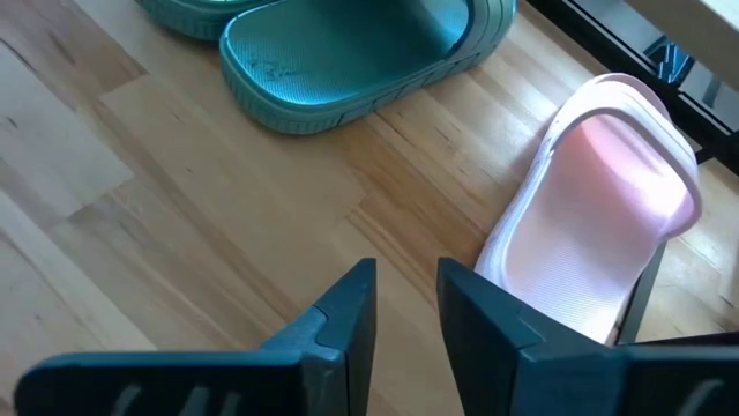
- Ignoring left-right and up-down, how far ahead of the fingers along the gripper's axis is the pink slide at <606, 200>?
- About 148mm, forward only.
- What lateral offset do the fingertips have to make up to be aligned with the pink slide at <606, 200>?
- About 148mm right.
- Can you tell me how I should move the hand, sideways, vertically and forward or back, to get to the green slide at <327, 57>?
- Estimate: 40mm left, 63mm up and 145mm forward.
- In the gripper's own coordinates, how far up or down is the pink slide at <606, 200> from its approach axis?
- Move 28mm down.
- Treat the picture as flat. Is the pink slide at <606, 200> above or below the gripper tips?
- The pink slide at <606, 200> appears above the gripper tips in the picture.
